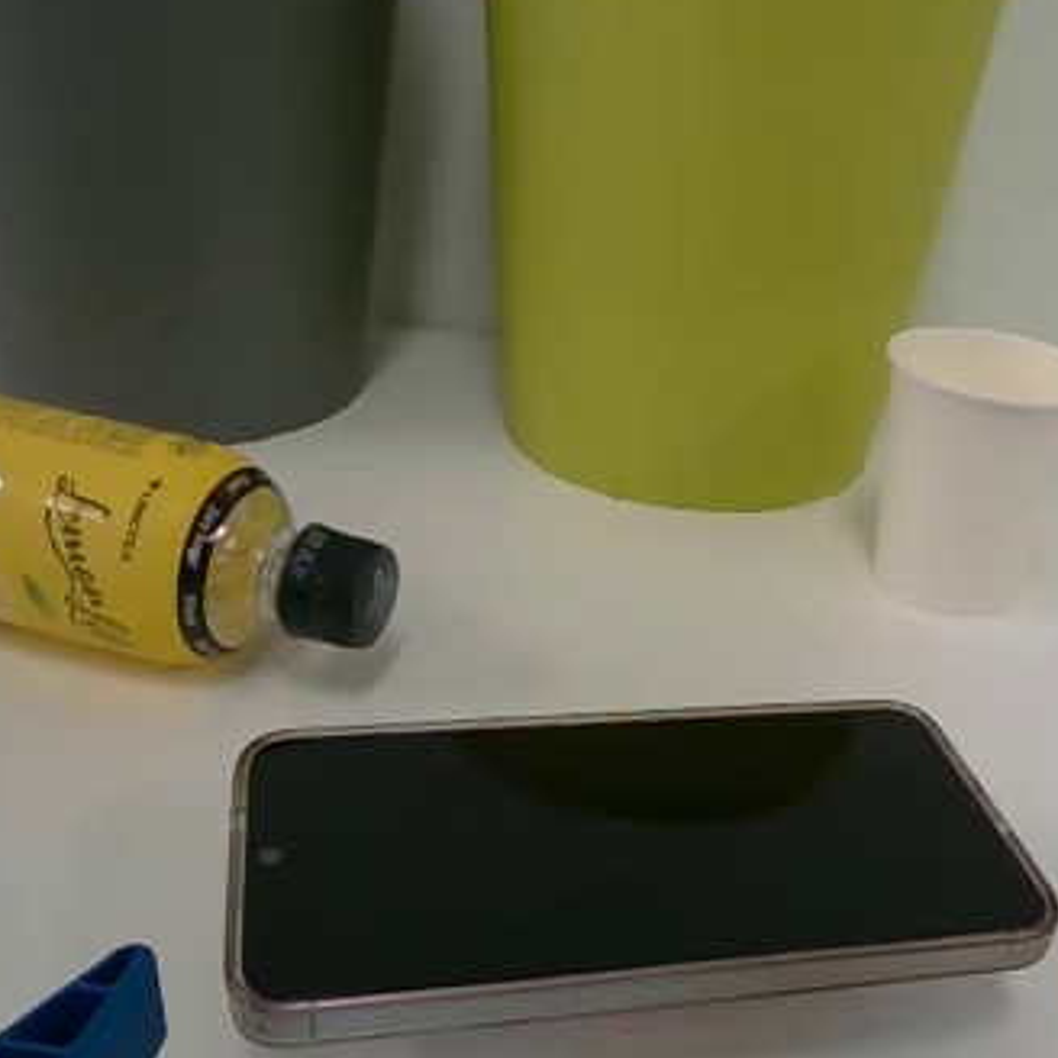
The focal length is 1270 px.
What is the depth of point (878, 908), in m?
0.25
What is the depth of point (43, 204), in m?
0.44
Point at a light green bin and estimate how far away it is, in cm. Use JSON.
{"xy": [727, 124], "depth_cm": 40.4}
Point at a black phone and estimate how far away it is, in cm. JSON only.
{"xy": [343, 882], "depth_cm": 24.3}
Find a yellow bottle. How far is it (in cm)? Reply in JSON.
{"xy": [85, 530], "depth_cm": 33.0}
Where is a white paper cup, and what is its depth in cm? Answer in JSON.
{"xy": [978, 453], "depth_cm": 39.5}
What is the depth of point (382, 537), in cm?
44.4
